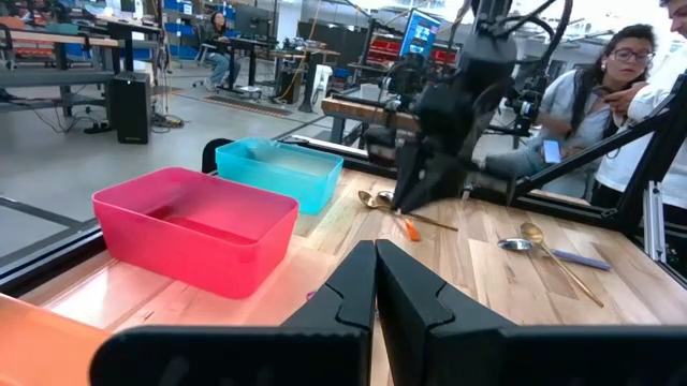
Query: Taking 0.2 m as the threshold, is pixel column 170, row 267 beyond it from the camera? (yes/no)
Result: Yes
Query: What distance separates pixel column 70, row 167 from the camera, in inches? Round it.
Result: ~98 in
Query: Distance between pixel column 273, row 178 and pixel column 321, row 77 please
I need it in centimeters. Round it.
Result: ~427 cm
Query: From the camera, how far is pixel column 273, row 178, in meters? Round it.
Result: ~0.53 m
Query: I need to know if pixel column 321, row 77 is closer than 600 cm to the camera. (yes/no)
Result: Yes
